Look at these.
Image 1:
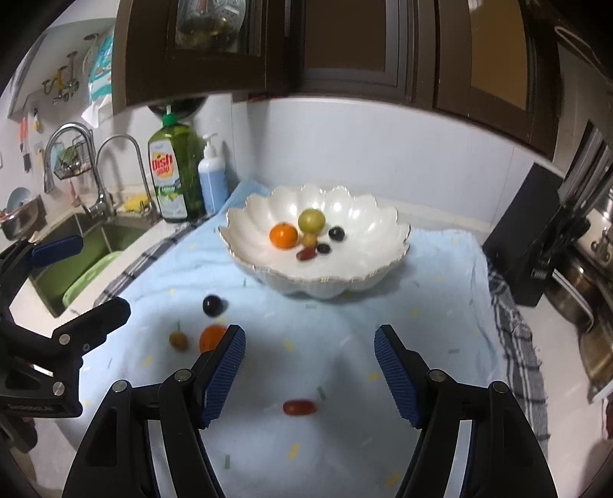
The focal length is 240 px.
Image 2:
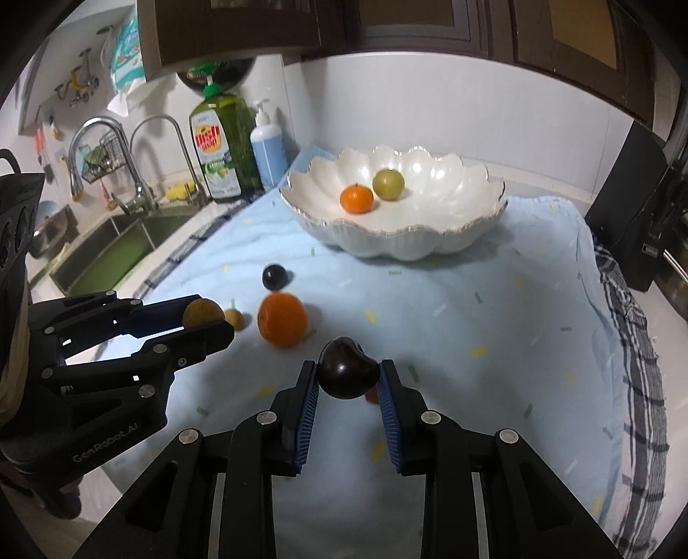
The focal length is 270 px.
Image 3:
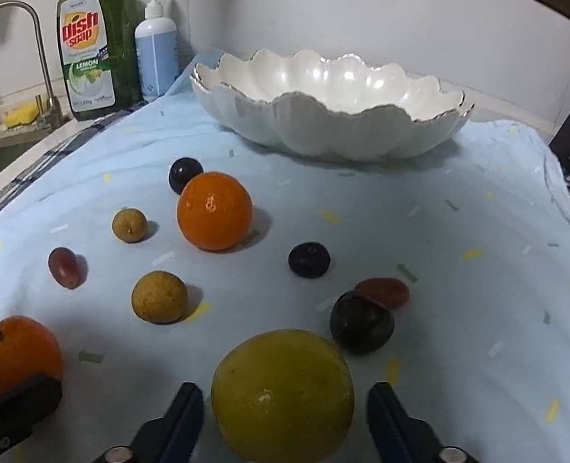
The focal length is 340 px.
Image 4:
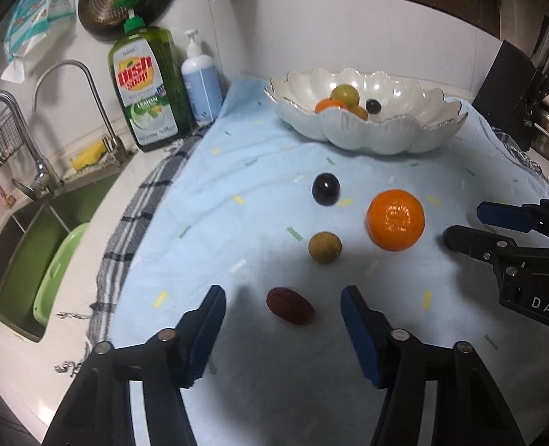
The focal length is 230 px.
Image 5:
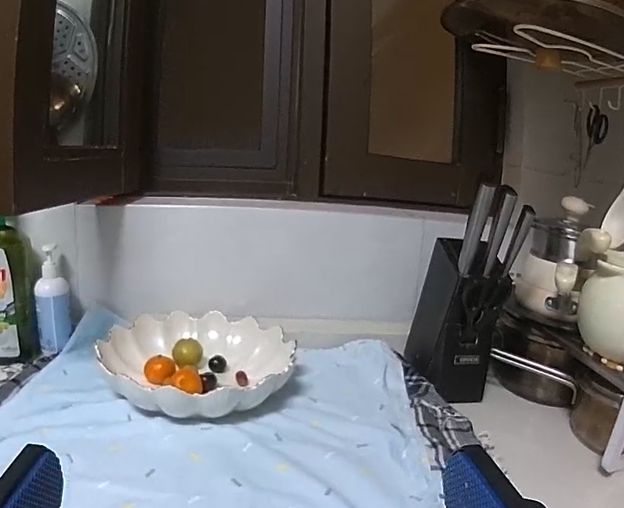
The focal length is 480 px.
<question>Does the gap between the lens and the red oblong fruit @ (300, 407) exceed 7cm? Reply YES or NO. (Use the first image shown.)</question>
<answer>YES</answer>
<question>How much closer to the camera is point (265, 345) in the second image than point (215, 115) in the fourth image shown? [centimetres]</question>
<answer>15cm</answer>
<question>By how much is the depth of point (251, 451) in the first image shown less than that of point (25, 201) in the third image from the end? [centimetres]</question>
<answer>9cm</answer>
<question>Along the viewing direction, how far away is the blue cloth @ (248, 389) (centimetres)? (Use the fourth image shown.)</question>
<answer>11cm</answer>
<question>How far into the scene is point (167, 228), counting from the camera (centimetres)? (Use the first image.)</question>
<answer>47cm</answer>
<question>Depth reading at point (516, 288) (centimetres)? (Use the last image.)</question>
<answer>73cm</answer>
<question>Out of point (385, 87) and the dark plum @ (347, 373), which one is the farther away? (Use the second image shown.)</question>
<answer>point (385, 87)</answer>
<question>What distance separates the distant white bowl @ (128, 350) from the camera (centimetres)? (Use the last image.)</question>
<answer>68cm</answer>
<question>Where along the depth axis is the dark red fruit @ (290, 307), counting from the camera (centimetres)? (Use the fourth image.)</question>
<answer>13cm</answer>
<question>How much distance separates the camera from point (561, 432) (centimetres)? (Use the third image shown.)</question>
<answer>10cm</answer>
